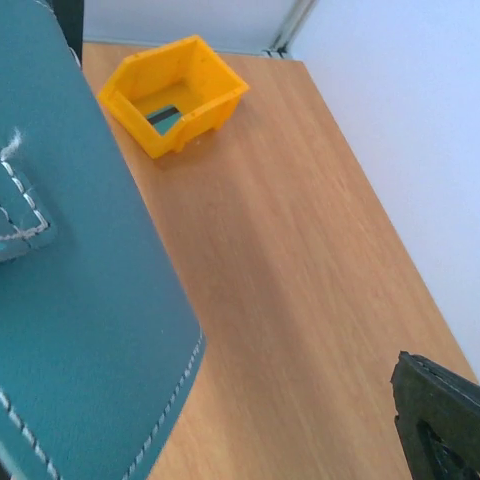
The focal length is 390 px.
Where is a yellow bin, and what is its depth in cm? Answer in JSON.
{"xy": [172, 92], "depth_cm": 62.0}
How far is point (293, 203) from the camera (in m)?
0.608
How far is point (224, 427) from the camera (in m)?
0.419
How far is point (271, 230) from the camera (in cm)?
56.7
